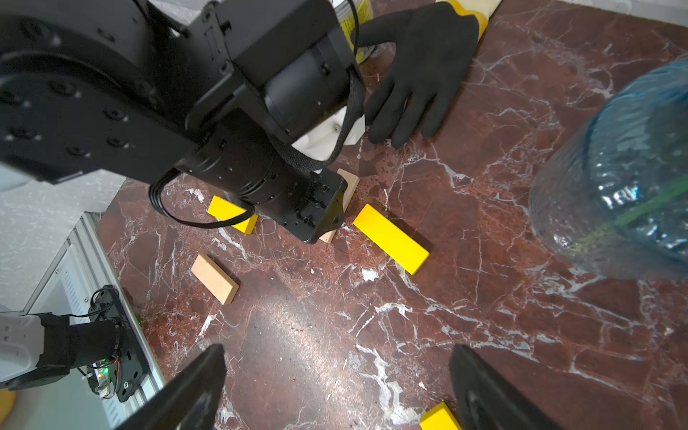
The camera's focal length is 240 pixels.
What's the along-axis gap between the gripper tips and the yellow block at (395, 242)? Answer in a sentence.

Looking down the gripper's axis, the fingertips are behind the yellow block at (395, 242) by 17.4cm.

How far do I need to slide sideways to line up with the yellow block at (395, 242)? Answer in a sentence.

With respect to the gripper tips, the lateral displacement of the yellow block at (395, 242) is 6.5cm right.

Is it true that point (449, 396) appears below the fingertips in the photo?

Yes.

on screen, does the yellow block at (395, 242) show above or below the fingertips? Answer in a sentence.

In the 2D image, the yellow block at (395, 242) is above the fingertips.

